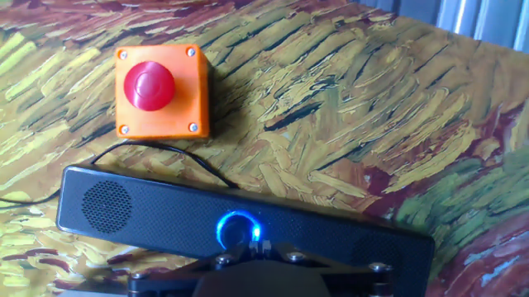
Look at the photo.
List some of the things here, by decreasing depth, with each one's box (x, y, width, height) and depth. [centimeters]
black cable: [90, 140, 149, 49]; 37.0 cm
black soundbar speaker: [57, 165, 378, 132]; 31.9 cm
orange emergency stop button: [116, 45, 94, 94]; 29.3 cm

